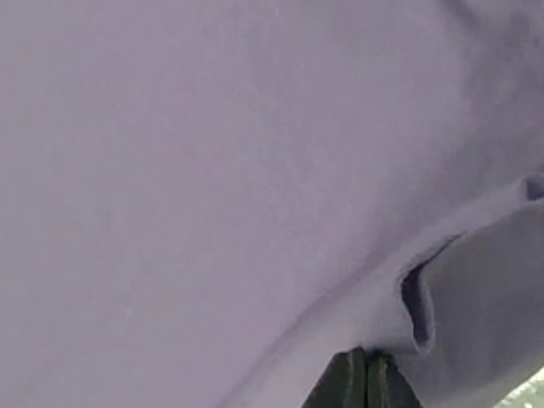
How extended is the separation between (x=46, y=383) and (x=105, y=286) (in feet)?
0.308

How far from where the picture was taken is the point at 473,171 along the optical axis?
0.771ft

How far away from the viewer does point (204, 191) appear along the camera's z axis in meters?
0.311

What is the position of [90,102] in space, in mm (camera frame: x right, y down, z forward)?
(-73, -41, 335)

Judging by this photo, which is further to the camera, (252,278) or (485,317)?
(252,278)

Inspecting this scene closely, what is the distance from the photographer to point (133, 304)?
1.181ft

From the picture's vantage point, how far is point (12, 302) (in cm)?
42.0

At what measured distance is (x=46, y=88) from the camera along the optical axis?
1.144 feet

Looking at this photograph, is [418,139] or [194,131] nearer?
[418,139]

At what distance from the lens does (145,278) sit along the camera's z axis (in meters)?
0.349

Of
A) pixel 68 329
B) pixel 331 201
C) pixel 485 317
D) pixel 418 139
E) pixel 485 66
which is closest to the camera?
pixel 485 317

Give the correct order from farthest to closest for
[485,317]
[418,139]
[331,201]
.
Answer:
1. [331,201]
2. [418,139]
3. [485,317]

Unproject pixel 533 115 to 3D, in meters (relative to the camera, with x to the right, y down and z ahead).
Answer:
(0.074, -0.025, 0.217)

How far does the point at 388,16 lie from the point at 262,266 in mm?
111

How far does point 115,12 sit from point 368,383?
8.85 inches

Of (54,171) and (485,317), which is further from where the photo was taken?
(54,171)

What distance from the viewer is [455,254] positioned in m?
0.158

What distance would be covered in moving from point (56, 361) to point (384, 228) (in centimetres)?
22.4

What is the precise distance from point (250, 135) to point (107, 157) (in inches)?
3.09

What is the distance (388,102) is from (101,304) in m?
0.189

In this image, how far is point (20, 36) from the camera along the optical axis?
13.70 inches

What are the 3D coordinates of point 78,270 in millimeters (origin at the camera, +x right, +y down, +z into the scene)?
(-90, 32, 377)

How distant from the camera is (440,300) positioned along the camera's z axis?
0.507 feet
